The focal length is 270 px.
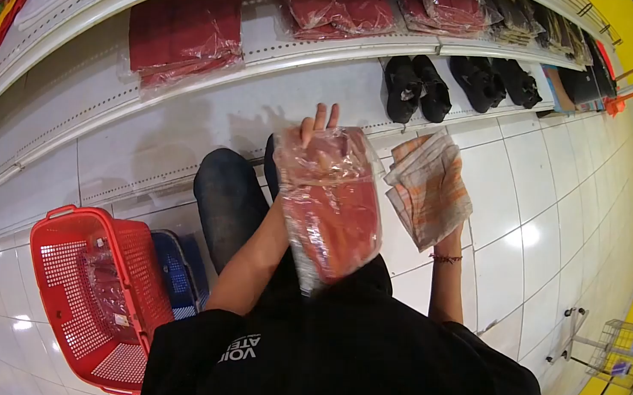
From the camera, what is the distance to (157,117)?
61.9 centimetres

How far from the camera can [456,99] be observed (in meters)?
0.743

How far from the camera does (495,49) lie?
48.0 centimetres

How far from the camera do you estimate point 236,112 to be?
2.147 ft

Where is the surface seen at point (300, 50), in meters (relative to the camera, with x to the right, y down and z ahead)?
(-0.021, -0.247, 0.395)

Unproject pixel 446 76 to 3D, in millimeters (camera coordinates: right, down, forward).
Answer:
(448, -397, 741)

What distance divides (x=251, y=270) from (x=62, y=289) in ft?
1.673

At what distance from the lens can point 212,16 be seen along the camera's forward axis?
12.64 inches

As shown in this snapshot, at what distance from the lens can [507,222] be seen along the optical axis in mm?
959

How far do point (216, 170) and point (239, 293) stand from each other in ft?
0.907

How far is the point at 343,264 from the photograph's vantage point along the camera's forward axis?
376mm

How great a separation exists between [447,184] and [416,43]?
0.287 m

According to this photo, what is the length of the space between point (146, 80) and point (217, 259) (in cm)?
36.6

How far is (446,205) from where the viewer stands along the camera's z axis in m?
0.411

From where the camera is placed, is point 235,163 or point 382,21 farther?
point 235,163

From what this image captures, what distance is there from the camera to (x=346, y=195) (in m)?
0.393

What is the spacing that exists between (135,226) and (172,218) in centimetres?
33.2

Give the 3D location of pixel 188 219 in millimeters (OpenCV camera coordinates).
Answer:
(-416, 77, 792)

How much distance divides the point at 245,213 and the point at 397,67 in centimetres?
60.9

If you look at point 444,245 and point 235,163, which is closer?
point 444,245
